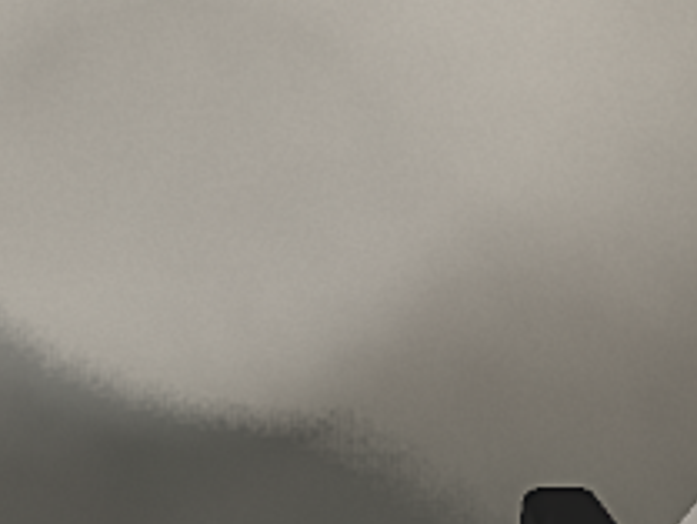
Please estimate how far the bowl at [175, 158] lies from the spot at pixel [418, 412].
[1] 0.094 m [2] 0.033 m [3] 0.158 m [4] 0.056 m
4
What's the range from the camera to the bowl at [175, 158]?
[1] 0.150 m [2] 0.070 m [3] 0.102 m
1
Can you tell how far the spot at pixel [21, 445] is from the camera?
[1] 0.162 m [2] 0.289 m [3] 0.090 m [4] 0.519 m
1
